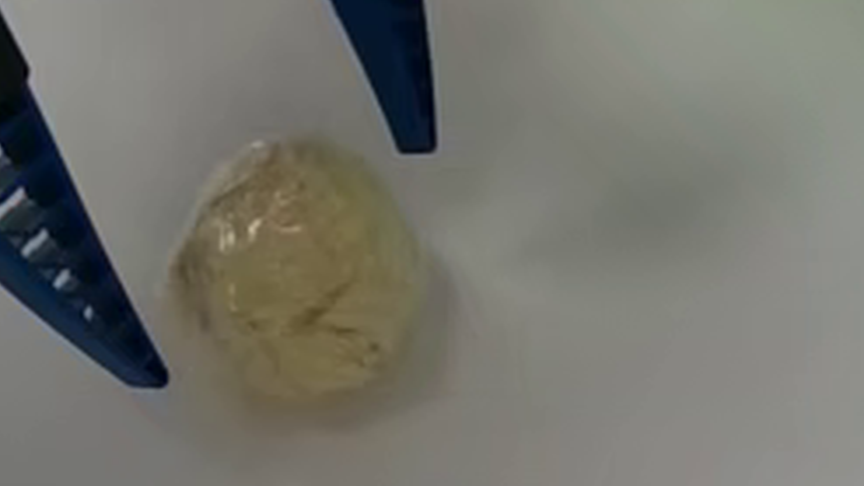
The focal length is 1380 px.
Q: Grasp planning: width of the trash in centimetres?
A: 5.9
